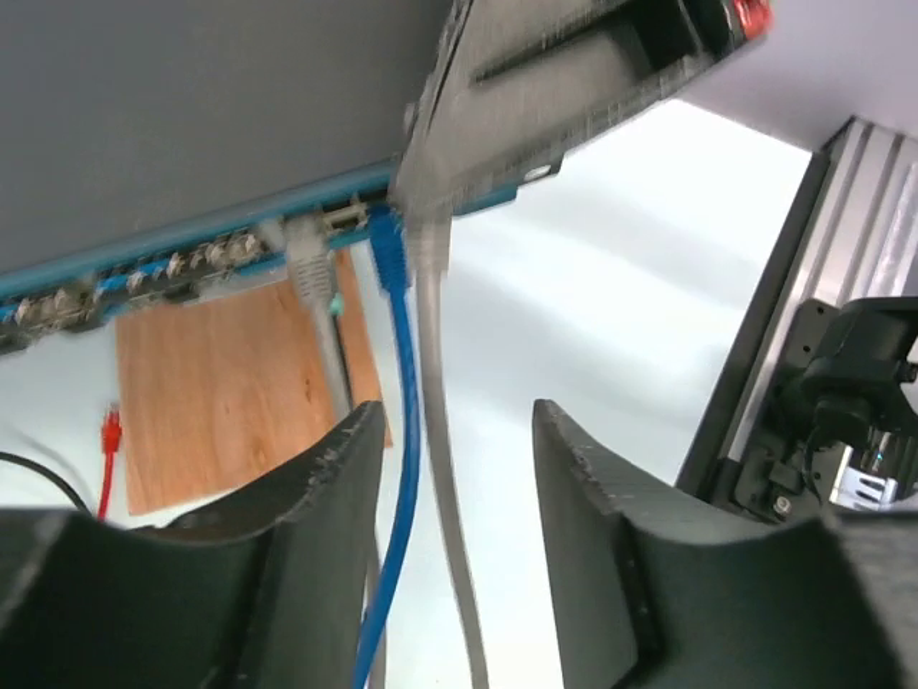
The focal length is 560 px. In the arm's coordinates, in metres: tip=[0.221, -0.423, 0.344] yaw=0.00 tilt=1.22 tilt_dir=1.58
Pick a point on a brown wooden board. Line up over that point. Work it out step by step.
Brown wooden board: pixel (224, 394)
Spot straight below the gripper: (475, 504)
Gap right in the picture ~ -0.215 m
Gap up in the picture ~ 0.092 m
Picture right, in the arm's axes = (cos(yaw), sin(yaw)) = (cos(0.00), sin(0.00)) = (1.000, 0.000)
Picture up, in the arm's axes = (-sin(yaw), cos(yaw)) = (0.000, 1.000)
Move = gap right * picture right + gap up * picture up = -0.215 * (1.000, 0.000) + 0.092 * (0.000, 1.000) = (-0.215, 0.092) m
Goal = tip + move = (0.221, -0.423) + (-0.215, 0.092) = (0.006, -0.331) m
Length of the move = sqrt((-0.215)**2 + 0.092**2) = 0.234 m
Lined up already (within 0.02 m)? 0.234 >= 0.02, so no
